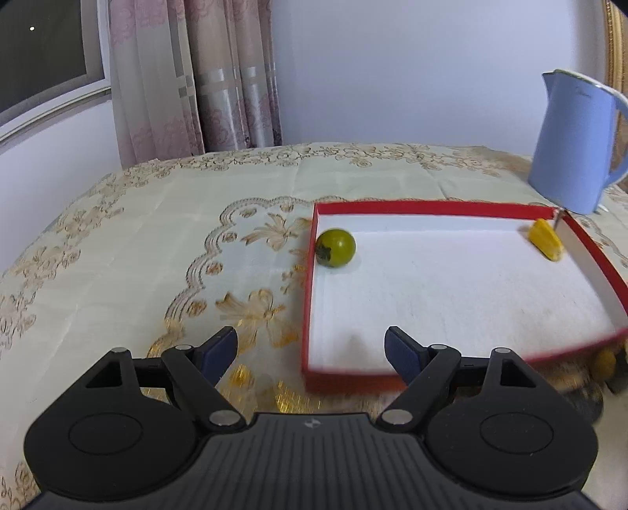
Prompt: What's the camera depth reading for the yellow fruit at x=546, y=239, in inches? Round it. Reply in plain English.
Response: 10 inches.

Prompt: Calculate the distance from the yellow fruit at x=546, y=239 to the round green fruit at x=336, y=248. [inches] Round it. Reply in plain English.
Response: I get 10 inches.

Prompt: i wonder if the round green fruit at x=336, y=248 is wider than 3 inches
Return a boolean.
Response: false

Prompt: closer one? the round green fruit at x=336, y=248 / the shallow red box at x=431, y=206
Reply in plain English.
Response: Pretty sure it's the round green fruit.

